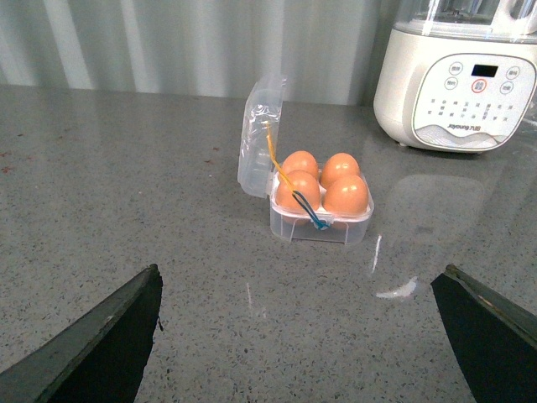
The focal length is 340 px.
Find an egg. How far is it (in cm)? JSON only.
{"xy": [341, 164], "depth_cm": 34.5}
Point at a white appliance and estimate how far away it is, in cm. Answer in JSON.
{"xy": [456, 90], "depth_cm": 45.1}
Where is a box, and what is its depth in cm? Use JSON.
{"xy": [258, 178], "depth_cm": 30.3}
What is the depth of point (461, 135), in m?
0.480
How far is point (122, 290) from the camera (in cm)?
8.5
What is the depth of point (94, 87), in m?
0.758
